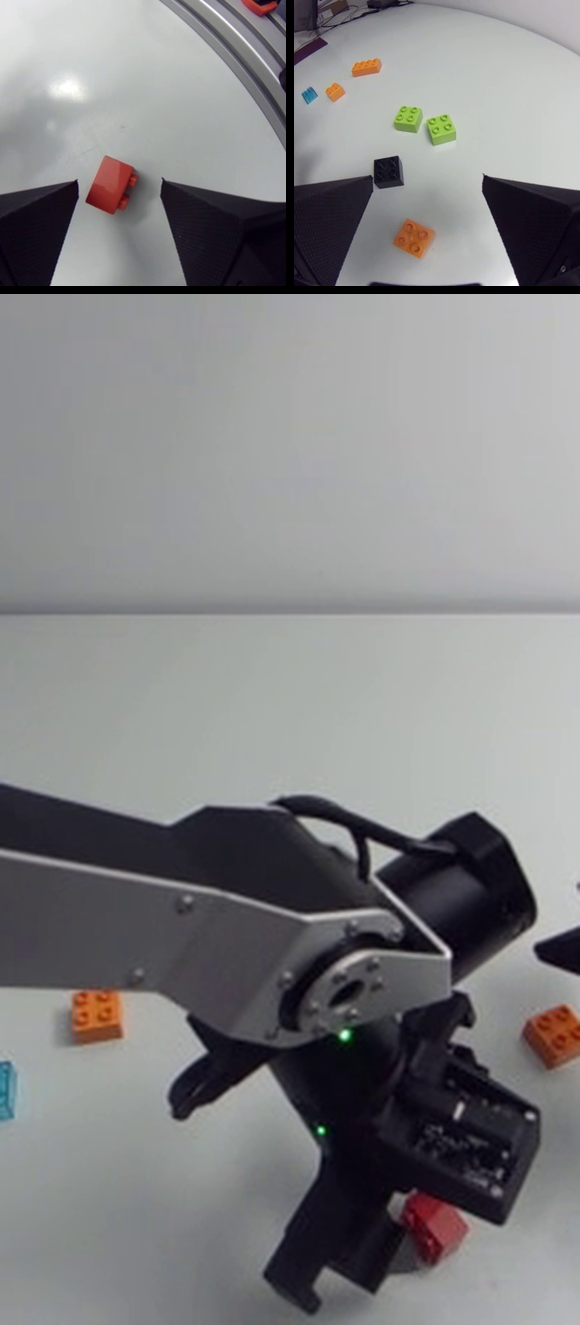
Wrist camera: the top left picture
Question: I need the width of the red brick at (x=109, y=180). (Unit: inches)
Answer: 0.8 in

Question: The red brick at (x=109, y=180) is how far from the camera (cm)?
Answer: 11.5 cm

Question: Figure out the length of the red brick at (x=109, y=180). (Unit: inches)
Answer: 1.3 in

